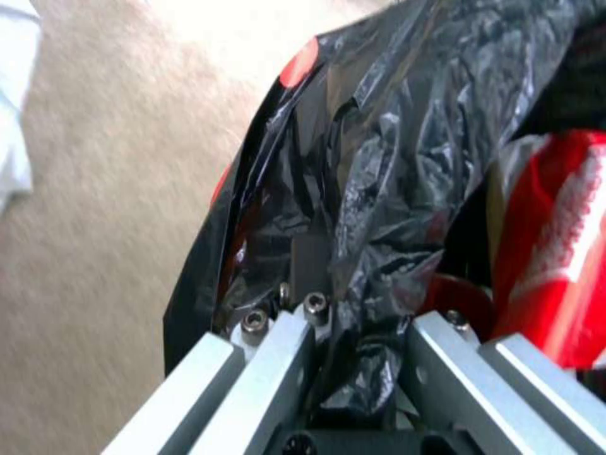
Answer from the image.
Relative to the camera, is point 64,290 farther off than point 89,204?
No
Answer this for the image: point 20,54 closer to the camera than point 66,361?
Yes
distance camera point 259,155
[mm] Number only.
146
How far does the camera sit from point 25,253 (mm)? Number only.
410
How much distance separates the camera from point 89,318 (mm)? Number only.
407
